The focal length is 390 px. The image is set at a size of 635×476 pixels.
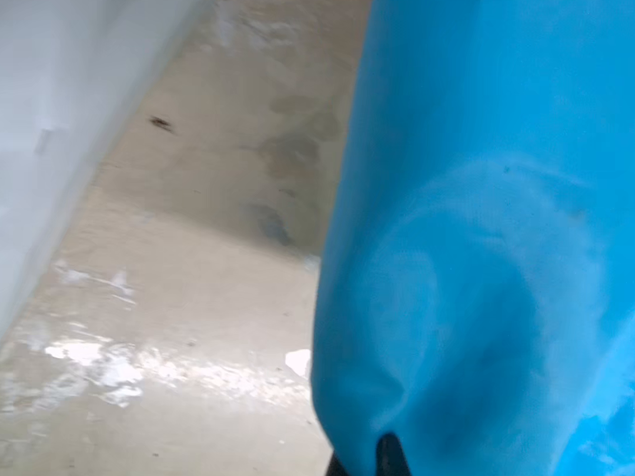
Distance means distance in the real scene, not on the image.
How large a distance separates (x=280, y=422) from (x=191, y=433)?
0.187 feet

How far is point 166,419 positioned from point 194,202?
130 mm

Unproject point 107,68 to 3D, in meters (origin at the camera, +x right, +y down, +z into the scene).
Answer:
(-0.110, -0.085, 0.231)

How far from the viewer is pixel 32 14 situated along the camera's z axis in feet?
0.723

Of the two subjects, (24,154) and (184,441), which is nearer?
(24,154)

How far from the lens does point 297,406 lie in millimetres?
288

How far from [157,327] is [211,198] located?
8.0cm

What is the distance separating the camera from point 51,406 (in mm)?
252

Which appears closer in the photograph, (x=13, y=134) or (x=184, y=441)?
(x=13, y=134)

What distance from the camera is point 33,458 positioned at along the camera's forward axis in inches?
10.02

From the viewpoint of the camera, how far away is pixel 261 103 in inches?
9.88

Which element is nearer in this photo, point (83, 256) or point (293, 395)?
point (83, 256)

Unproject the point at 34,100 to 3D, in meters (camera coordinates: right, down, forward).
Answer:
(-0.142, -0.066, 0.226)

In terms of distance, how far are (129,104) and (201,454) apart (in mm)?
209

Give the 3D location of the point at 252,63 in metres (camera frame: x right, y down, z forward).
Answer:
(-0.037, -0.099, 0.246)

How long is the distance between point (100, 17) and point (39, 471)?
24.1cm

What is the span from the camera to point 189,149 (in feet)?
0.809

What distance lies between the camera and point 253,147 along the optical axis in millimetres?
254

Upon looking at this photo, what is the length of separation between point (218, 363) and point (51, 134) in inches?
6.00

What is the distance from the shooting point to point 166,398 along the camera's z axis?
266mm

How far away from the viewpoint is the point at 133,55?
0.233m
